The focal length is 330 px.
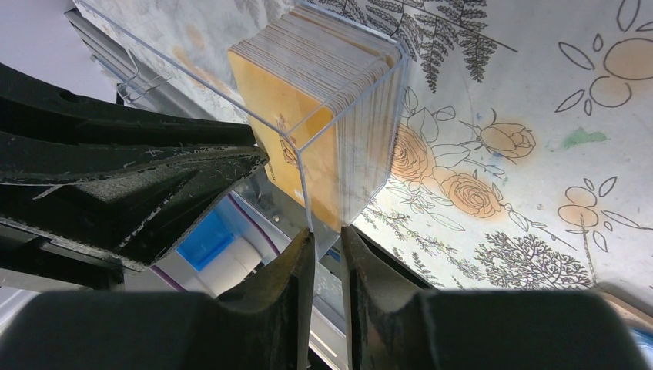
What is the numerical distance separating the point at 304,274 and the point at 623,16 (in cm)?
10.6

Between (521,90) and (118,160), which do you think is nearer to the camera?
(521,90)

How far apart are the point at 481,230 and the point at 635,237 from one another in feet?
0.199

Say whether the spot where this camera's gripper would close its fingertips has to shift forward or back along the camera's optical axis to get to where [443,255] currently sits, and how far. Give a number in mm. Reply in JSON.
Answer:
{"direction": "forward", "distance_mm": 59}

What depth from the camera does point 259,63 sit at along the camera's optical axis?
4.72 inches

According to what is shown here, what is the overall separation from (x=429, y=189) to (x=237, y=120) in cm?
19.0

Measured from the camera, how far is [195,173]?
5.96 inches

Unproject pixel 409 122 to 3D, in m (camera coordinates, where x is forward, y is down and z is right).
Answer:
(0.151, -0.030, 0.036)

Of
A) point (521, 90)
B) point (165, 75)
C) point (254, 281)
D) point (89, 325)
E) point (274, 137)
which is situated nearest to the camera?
point (89, 325)

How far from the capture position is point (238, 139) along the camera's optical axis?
0.552 ft

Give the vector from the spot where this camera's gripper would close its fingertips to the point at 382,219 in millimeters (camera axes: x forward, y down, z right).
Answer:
(83, 3, 37)

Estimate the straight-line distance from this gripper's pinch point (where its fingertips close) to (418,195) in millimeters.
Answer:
62

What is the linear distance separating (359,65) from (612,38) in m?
0.070

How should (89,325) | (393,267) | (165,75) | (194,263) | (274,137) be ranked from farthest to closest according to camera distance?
(194,263) > (165,75) > (393,267) > (274,137) > (89,325)

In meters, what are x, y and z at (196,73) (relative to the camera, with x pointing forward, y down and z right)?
(0.285, -0.099, -0.114)

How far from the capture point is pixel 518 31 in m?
0.095

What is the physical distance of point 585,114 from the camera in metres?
0.098

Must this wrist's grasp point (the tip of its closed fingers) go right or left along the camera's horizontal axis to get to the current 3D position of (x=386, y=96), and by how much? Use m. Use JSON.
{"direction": "right", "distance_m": 0.023}

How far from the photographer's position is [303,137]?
0.122m

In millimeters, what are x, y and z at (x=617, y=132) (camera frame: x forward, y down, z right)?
(95, -16, 83)

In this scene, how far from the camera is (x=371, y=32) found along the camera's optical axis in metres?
0.131

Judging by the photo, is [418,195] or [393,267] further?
[393,267]

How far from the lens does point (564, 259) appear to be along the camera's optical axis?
141mm

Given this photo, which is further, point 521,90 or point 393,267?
point 393,267

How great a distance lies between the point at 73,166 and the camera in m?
0.116

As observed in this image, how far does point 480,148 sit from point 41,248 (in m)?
0.180

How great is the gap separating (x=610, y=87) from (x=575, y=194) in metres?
0.042
